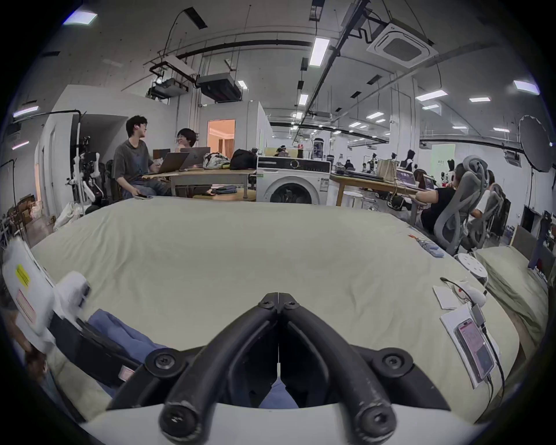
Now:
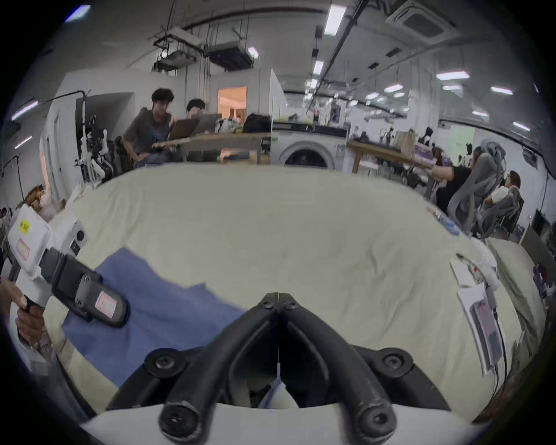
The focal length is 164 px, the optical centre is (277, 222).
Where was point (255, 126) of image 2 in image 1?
[242, 163]
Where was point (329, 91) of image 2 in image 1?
[314, 122]
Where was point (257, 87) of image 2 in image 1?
[245, 119]
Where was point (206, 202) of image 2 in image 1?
[194, 243]
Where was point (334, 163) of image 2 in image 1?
[319, 196]
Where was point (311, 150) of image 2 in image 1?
[296, 184]
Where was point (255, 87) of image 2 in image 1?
[243, 120]
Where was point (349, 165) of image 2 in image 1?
[333, 196]
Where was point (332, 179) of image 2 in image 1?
[317, 214]
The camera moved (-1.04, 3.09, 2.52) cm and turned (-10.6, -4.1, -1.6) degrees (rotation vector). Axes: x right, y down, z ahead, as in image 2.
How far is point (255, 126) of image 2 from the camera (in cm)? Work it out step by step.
In image 1: (242, 163)
Lens distortion: too large to triangulate
Depth by eye ≈ 110.9 cm
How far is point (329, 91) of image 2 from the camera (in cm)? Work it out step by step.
In image 1: (314, 122)
Lens distortion: too large to triangulate
Depth by eye ≈ 588.3 cm
